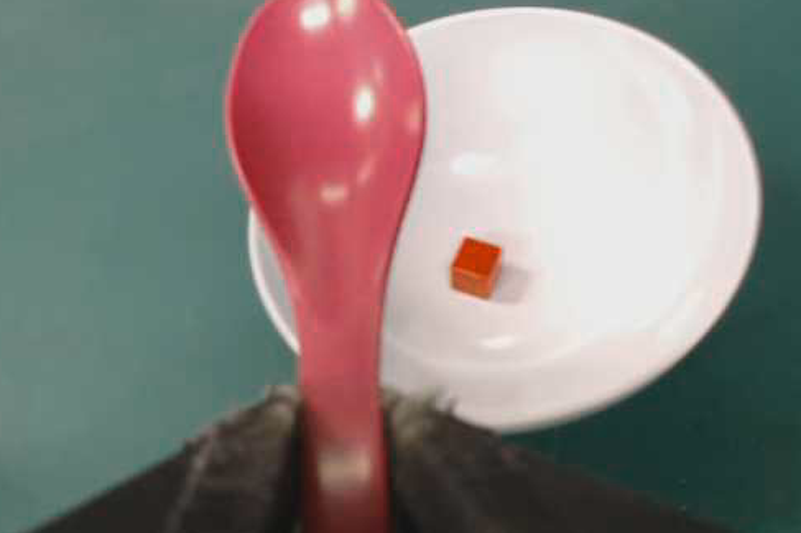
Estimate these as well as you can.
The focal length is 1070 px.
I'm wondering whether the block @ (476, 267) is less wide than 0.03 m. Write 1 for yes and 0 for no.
1
